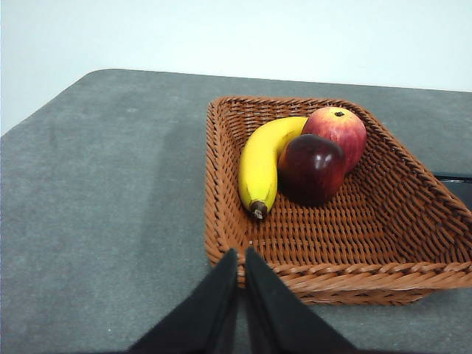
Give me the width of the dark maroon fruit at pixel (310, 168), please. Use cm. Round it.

6 centimetres.

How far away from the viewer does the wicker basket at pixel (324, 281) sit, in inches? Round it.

7 inches.

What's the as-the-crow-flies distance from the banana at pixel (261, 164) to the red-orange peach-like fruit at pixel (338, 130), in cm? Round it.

9 centimetres.

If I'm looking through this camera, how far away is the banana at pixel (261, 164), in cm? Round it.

31 centimetres.

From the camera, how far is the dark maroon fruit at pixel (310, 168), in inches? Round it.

12 inches.

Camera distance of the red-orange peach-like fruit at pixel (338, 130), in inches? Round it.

13 inches.

